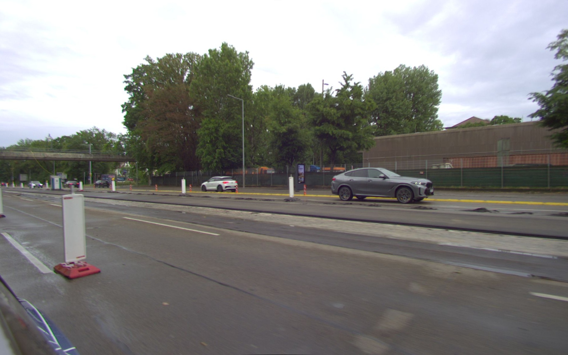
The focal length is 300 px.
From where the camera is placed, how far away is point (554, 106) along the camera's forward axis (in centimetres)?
2007

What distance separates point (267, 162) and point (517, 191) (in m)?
55.5

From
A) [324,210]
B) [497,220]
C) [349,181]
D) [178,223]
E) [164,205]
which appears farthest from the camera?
[164,205]

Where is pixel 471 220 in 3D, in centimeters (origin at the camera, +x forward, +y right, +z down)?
(823, 535, 120)

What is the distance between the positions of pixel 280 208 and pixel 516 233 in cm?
811

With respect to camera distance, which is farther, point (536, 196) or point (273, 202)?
point (536, 196)

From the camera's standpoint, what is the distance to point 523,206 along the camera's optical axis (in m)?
11.8

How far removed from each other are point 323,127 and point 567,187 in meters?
17.4

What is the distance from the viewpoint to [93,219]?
442 inches

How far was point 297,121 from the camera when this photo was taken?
114 feet

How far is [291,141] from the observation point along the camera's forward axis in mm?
32775

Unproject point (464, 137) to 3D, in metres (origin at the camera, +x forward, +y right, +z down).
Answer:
(39.83, 24.93, -5.16)

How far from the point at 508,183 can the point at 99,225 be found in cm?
2471

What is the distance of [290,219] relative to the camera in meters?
9.94

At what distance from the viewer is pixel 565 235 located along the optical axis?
6225 millimetres

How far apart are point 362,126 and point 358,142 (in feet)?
5.33

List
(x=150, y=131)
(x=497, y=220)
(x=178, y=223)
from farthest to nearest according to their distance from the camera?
(x=150, y=131), (x=178, y=223), (x=497, y=220)

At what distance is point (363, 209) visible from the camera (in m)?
11.3

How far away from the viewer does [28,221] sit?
11.0 metres

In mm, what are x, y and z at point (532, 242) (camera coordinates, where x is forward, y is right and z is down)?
(5947, 5093, 1298)

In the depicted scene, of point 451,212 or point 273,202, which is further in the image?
point 273,202

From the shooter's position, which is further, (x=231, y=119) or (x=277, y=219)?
(x=231, y=119)

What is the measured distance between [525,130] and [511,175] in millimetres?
20830
